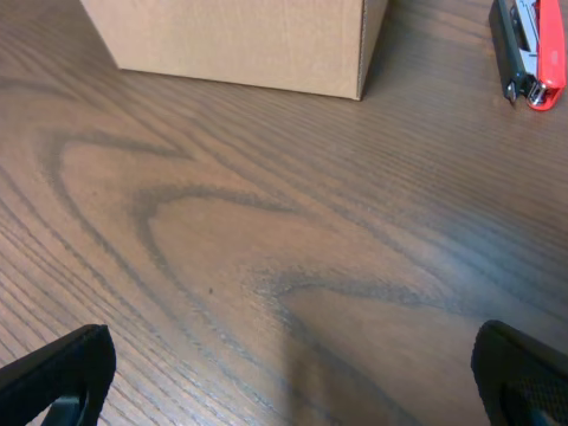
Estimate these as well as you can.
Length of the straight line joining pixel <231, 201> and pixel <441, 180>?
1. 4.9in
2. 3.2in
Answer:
1
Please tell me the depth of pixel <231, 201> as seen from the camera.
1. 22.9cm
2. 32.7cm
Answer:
1
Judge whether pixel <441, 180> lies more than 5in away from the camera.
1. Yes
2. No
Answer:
1
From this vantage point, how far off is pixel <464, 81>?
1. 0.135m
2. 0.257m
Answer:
2
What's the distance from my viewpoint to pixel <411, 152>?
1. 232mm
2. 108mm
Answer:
1
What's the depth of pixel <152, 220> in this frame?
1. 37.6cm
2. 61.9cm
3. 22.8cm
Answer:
3
